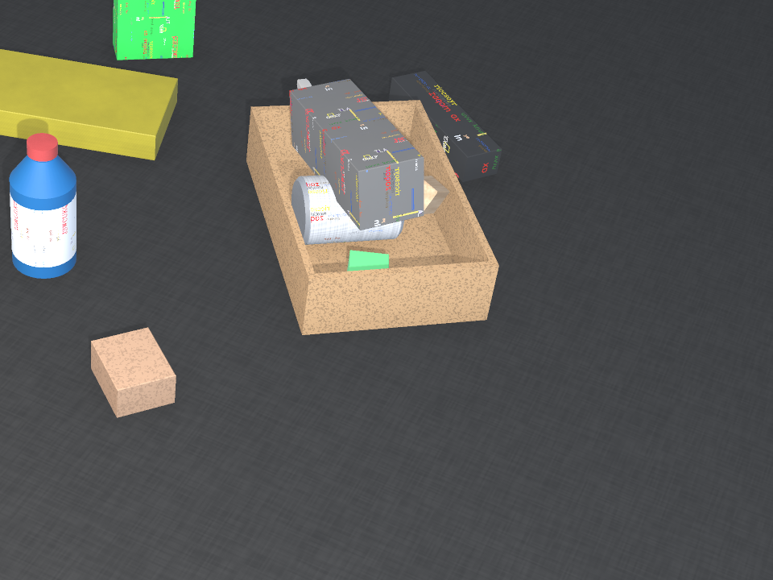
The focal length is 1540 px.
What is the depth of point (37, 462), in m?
1.398
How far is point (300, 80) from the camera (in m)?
1.911
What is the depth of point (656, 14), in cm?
217.4
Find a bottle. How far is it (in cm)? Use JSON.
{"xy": [43, 211], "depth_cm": 153.2}
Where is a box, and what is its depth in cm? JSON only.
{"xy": [357, 154], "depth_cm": 157.9}
